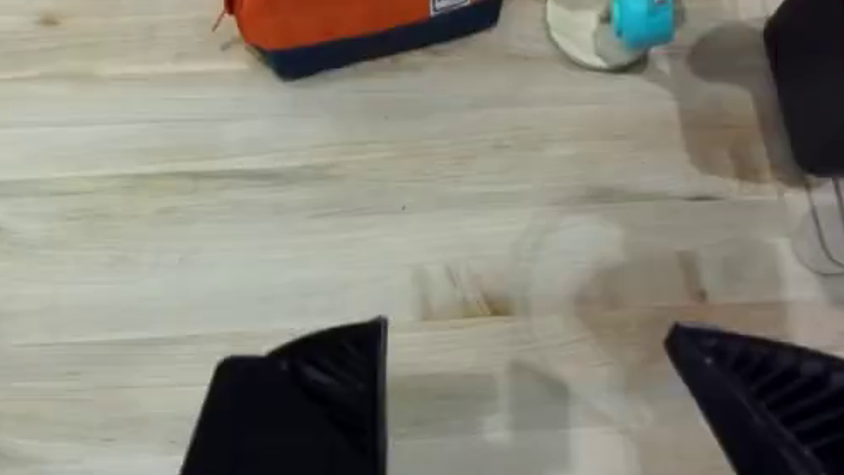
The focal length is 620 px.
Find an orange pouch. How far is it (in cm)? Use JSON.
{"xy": [323, 21], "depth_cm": 50.0}
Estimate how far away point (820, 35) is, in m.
0.46
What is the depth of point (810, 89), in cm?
48.0
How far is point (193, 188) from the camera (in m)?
0.52
